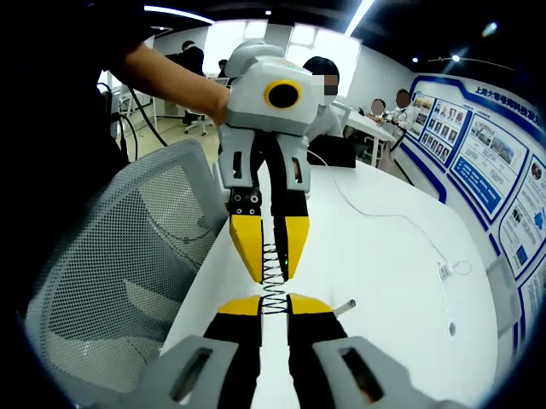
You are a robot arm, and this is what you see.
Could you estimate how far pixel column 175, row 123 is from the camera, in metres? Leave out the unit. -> 2.693
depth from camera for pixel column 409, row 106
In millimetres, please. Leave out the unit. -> 1555
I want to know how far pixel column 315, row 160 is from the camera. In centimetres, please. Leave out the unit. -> 56.9
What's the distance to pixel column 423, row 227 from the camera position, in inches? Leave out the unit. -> 18.4
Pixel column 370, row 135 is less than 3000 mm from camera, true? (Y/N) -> Y
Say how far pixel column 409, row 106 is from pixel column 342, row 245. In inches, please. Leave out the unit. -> 97.3
